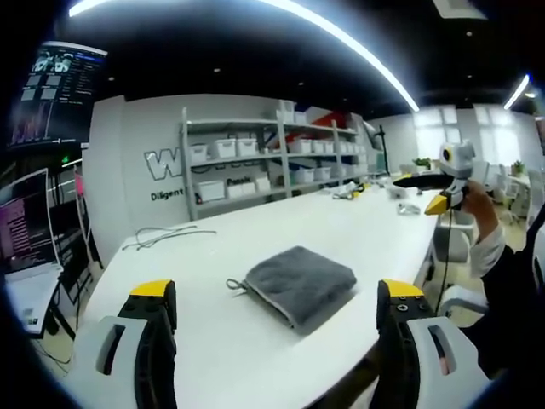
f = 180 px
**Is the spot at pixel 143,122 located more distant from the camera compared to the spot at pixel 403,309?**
yes

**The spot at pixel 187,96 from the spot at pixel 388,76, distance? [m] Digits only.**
3.62

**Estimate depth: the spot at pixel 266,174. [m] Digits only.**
3.23

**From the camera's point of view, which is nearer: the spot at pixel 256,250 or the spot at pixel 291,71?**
spot at pixel 256,250

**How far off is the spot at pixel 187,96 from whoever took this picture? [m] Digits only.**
2.45

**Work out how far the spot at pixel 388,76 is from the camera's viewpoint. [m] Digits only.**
2.20

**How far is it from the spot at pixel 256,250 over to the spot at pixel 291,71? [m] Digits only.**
3.07

